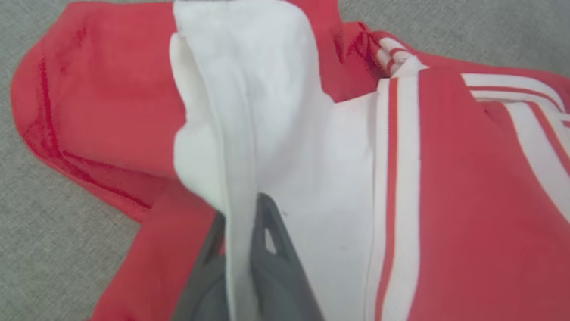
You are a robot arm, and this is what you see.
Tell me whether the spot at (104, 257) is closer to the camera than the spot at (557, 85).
Yes.
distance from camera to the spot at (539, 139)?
~6.4 inches.
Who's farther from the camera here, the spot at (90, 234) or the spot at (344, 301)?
The spot at (90, 234).
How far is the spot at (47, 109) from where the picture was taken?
~6.4 inches.
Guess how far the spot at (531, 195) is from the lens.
~5.9 inches.
